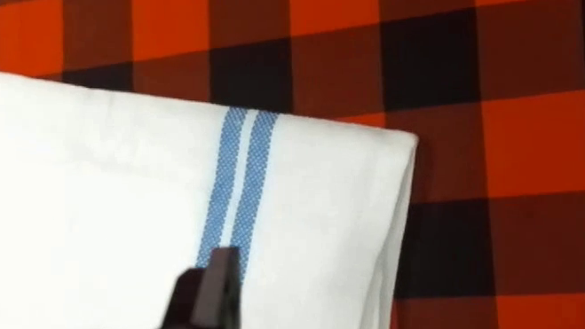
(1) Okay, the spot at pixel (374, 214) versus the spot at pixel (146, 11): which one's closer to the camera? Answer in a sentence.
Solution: That's the spot at pixel (374, 214).
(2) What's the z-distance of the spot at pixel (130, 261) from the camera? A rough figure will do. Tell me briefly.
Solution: Roughly 312 millimeters.
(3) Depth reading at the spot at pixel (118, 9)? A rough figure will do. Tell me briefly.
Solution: Close to 329 millimeters.
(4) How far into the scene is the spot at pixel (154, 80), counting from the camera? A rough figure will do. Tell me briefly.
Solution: 320 millimeters from the camera.
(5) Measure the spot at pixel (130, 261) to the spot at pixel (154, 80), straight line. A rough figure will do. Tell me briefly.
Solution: Best guess: 89 millimeters.
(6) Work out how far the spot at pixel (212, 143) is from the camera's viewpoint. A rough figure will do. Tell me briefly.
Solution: Around 305 millimeters.
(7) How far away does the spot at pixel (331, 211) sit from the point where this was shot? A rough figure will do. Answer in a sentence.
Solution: The camera is 287 millimeters from the spot at pixel (331, 211).
